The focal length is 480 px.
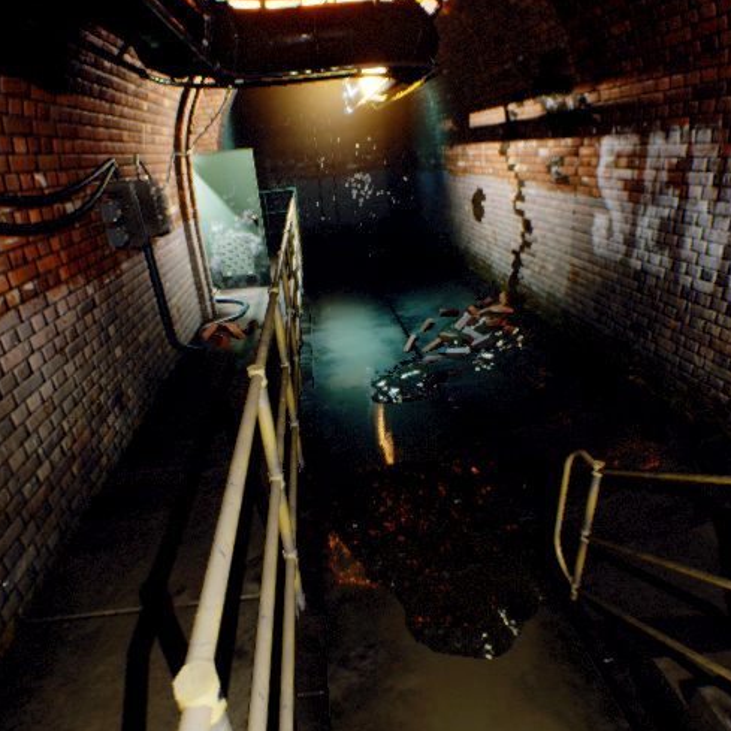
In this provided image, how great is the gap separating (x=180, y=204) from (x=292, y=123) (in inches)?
346

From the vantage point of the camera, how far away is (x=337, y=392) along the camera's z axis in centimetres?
661

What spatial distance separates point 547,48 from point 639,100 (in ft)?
4.91

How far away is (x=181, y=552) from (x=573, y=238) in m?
5.16

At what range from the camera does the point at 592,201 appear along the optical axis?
521 cm

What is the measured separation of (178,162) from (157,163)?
75cm

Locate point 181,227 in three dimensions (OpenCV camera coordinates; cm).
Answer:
(-238, -175, 614)

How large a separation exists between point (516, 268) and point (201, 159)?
508 centimetres

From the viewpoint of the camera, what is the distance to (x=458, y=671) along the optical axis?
9.56ft

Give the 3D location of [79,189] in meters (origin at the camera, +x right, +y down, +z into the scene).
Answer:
(-1.95, -1.19, 3.22)

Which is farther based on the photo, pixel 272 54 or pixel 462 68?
pixel 462 68

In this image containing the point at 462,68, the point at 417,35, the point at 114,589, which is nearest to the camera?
the point at 114,589

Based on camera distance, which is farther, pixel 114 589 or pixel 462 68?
pixel 462 68

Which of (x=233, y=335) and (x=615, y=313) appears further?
(x=233, y=335)

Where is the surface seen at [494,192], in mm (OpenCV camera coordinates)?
(1954, -2652, 7815)

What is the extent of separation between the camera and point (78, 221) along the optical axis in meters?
3.33

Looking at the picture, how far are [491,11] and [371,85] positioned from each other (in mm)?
1666

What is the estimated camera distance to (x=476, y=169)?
8.48m

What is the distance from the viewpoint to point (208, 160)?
755 cm

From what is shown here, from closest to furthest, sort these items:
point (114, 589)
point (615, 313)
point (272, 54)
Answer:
point (114, 589) < point (272, 54) < point (615, 313)

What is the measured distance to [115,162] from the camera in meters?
3.96

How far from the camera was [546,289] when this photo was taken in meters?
6.41

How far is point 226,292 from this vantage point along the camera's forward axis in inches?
323
